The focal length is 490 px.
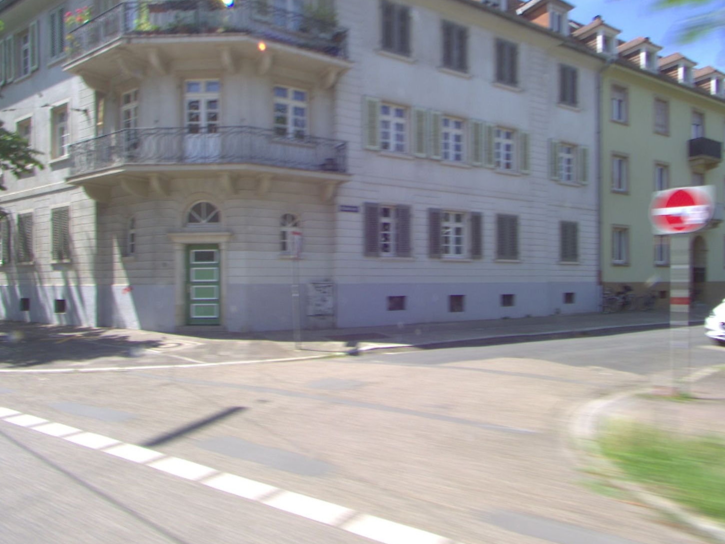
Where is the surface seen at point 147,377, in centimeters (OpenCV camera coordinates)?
(-375, 178, 874)

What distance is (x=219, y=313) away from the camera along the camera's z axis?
14561mm

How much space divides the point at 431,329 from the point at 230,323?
606cm

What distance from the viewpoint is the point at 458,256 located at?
1788cm

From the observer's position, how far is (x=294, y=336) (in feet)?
44.8

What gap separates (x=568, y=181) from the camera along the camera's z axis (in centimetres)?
2306

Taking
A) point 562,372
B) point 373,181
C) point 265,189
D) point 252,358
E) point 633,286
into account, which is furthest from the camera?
point 633,286

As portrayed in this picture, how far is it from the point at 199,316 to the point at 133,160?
4519mm

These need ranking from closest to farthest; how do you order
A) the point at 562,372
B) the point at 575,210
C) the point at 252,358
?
the point at 562,372, the point at 252,358, the point at 575,210

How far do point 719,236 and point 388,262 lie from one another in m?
22.1

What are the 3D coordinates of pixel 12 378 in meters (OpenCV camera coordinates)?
(-6.08, 1.79, 8.79)

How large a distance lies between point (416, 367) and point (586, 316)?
13623 mm

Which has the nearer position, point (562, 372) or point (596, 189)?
point (562, 372)

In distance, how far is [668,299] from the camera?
80.1ft

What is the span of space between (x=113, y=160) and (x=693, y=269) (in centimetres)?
2868

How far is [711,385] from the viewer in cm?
744

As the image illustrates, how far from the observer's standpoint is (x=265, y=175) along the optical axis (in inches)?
540

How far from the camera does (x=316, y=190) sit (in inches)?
603

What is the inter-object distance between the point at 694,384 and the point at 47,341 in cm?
1472

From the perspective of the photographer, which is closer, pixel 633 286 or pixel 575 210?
pixel 575 210

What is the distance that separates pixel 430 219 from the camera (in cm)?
1702

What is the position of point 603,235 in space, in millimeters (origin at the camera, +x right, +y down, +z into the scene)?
(11008, -1584, 21918)

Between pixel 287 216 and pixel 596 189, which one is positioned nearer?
pixel 287 216
